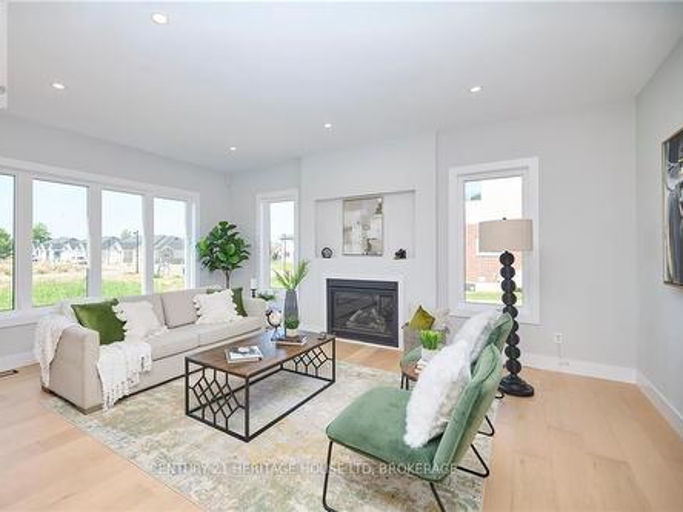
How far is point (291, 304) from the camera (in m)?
3.764
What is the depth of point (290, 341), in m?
3.229
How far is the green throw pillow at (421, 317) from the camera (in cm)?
362.9
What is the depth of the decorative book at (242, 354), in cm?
278.5
